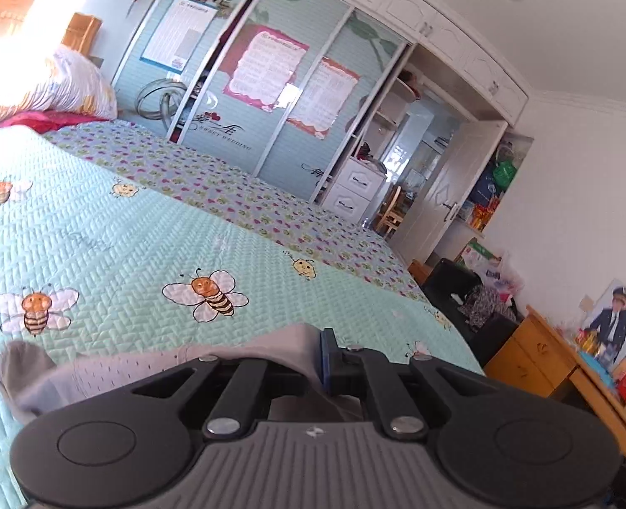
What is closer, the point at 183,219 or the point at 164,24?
the point at 183,219

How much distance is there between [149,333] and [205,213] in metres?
0.522

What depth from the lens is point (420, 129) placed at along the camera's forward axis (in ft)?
11.063

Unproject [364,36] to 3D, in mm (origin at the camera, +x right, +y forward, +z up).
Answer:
(395, 1951, 1676)

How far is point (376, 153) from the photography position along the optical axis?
2674 millimetres

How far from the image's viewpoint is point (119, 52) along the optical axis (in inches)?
64.68

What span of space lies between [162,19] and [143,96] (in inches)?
25.66

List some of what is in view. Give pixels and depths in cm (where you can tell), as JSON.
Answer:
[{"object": "quilted bed", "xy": [110, 244], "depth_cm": 51.5}, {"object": "grey garment", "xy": [122, 363]}]

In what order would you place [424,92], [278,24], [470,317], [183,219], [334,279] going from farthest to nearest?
1. [424,92]
2. [278,24]
3. [470,317]
4. [334,279]
5. [183,219]

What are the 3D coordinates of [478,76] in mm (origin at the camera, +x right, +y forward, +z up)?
(1417, 2085, 1530)

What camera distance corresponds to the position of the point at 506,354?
1269 millimetres

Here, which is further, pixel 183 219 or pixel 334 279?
pixel 334 279

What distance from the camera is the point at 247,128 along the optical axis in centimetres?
216.6

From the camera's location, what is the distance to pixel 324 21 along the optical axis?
186.2 centimetres

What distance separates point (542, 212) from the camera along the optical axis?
1.823m

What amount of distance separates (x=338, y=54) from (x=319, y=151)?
0.794 meters

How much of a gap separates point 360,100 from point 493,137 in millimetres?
1262

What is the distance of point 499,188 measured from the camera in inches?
91.78
